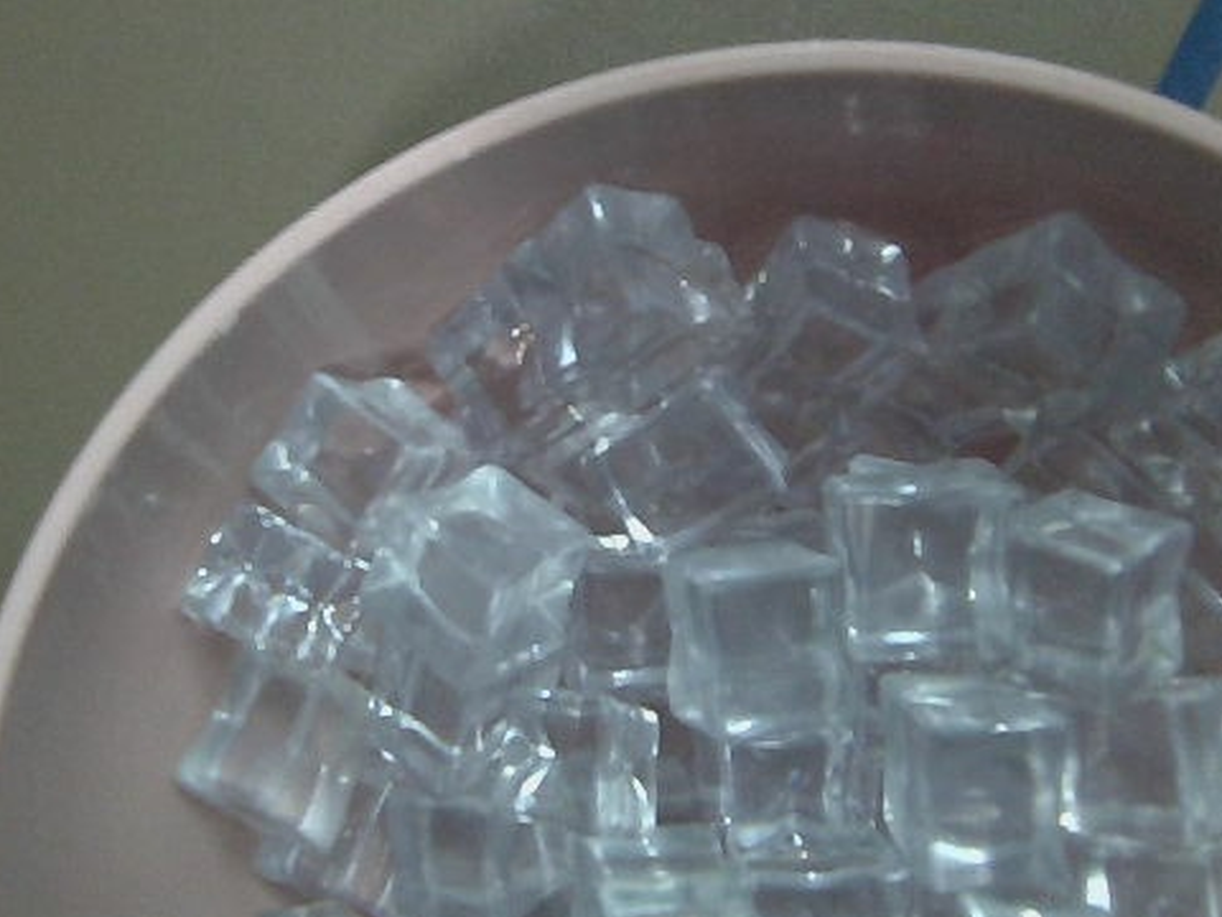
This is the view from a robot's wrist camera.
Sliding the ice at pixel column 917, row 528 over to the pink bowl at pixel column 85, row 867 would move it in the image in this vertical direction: down.
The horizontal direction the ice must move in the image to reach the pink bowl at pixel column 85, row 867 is left.
